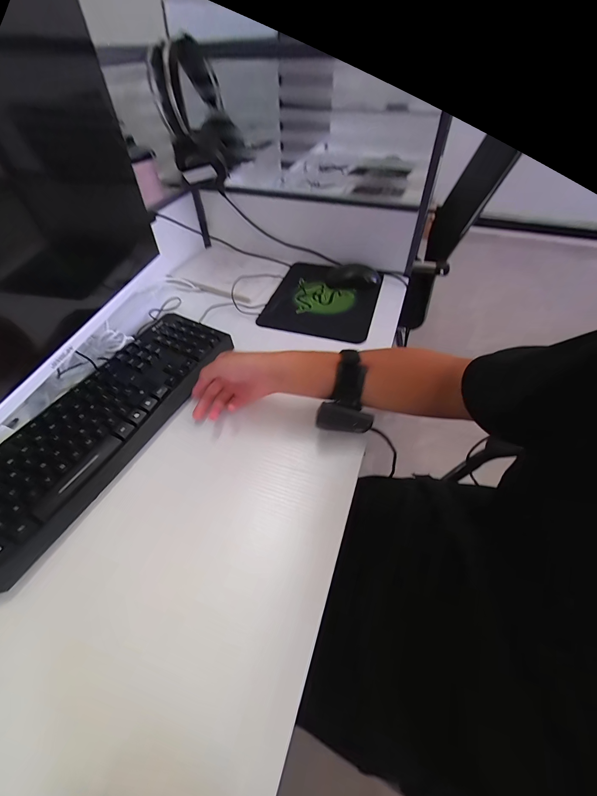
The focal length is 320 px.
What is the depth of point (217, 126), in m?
0.54
